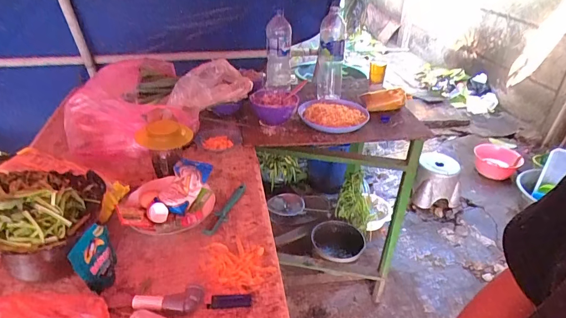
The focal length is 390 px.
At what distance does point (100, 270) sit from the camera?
0.648 metres

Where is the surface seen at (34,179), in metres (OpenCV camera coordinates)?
(-0.421, 0.035, 0.653)

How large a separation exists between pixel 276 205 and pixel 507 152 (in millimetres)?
1549

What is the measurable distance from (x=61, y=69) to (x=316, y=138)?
1.331 meters

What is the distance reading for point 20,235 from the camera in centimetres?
58.5

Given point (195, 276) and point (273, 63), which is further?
point (273, 63)

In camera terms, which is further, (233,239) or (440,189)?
(440,189)

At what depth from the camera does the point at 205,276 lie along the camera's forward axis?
0.692 meters

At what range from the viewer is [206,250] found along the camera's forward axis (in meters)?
0.743

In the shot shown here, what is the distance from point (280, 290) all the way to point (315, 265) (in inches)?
36.76

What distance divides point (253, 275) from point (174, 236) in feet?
0.601

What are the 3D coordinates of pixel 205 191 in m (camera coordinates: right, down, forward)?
(-0.169, 0.071, 0.838)

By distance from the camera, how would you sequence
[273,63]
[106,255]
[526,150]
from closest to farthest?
[106,255] → [273,63] → [526,150]

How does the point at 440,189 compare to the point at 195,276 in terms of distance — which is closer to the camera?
the point at 195,276

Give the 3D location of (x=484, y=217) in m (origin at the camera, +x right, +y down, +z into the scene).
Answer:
(1.086, 0.315, 2.076)

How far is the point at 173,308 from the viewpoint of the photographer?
62.4 centimetres

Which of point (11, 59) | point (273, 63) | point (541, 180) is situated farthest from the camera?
point (541, 180)

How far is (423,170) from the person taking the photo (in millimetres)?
2104

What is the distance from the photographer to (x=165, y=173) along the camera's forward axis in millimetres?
906

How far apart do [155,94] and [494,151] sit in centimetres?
221.6

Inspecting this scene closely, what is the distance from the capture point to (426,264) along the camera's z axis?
70.68 inches

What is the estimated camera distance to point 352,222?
1826 millimetres

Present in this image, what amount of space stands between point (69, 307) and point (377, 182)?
195.2cm
